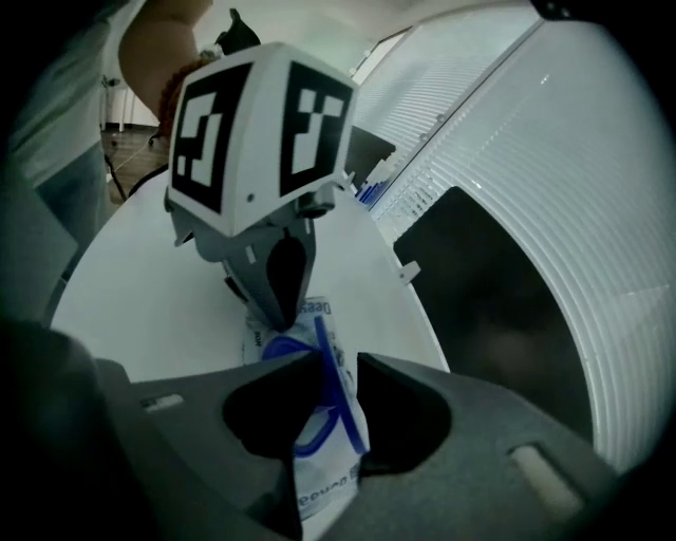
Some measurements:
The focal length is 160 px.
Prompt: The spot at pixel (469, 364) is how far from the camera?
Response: 0.239m.

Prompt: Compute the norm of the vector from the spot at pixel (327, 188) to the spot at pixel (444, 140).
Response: 0.525m.

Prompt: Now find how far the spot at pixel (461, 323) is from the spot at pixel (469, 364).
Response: 0.086m.

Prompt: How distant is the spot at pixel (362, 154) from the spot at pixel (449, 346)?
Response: 0.789m.

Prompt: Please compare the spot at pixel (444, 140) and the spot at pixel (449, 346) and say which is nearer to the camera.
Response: The spot at pixel (449, 346).

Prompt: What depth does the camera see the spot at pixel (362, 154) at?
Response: 0.634m.

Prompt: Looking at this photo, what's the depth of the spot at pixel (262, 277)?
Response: 0.117m.

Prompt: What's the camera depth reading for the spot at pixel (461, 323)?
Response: 0.272m.

